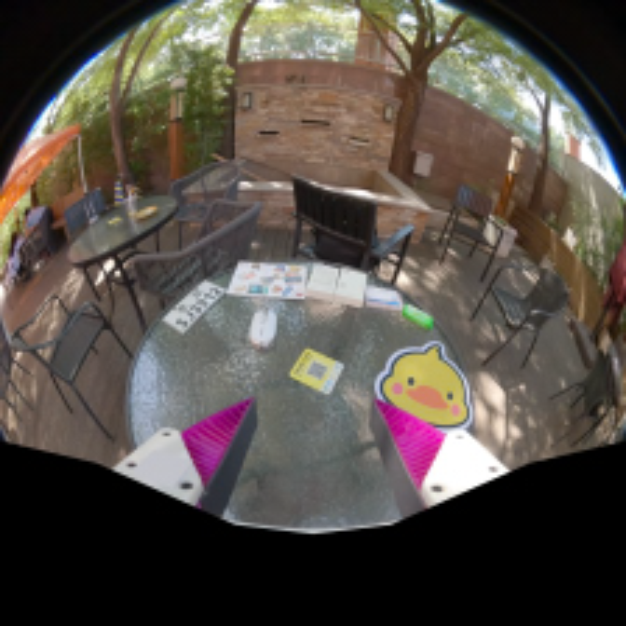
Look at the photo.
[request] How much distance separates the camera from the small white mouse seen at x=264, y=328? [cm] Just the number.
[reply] 51.8
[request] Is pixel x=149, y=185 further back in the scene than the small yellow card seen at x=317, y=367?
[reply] Yes.
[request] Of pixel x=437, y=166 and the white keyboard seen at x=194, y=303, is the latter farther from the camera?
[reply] No.
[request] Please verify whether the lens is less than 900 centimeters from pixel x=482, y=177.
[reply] Yes.
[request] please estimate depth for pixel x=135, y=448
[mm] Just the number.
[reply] 303
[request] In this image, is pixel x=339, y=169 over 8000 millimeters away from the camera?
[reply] No.
